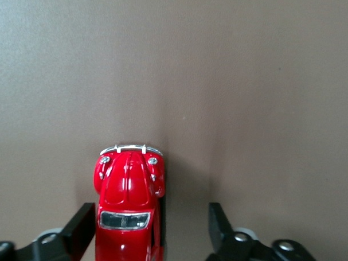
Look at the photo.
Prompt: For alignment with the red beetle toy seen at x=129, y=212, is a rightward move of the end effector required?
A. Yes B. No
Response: B

